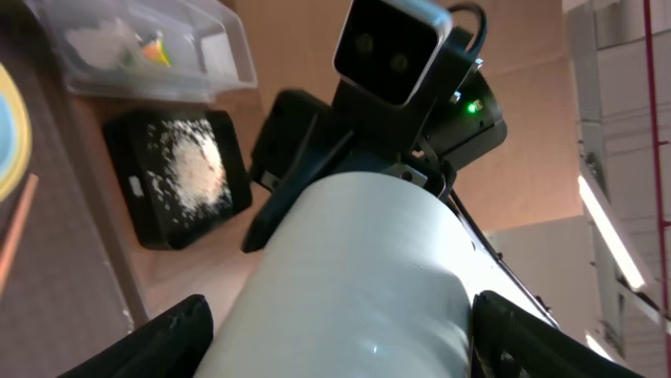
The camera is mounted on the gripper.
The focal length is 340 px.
Input: Tell me the sideways offset of the yellow plate near (13,169) relative to the end effector. (Unit: centimeters) Reply in plain English.
Output: For the yellow plate near (13,169): 25.5 centimetres left.
Input: Compute the distance along the gripper's forward axis from the finger tips to the yellow plate near (13,169). (Unit: centimeters) Reply in plain English.
Output: I'd say 17.3 centimetres.
